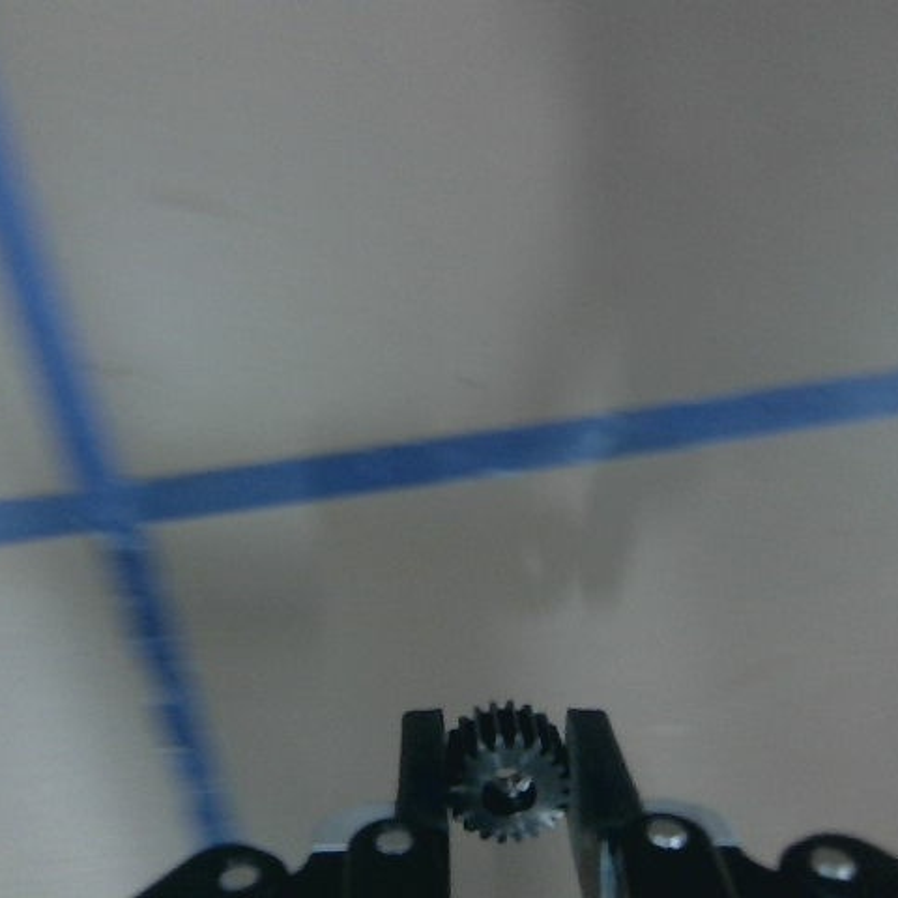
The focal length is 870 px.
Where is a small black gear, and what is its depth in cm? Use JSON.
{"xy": [504, 756], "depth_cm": 13.9}
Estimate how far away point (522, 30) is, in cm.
16.8
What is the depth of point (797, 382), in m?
0.192
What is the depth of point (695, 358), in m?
0.189
